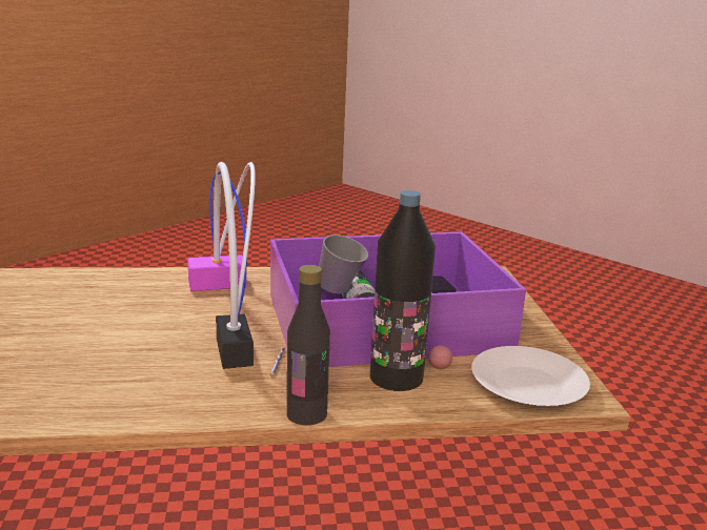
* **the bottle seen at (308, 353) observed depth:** 0.995 m
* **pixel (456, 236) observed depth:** 1.492 m
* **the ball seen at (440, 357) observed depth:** 1.181 m
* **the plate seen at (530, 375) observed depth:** 1.187 m
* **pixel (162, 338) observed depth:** 1.266 m
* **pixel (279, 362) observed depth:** 1.192 m
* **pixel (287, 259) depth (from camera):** 1.424 m
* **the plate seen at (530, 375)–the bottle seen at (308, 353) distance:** 0.409 m
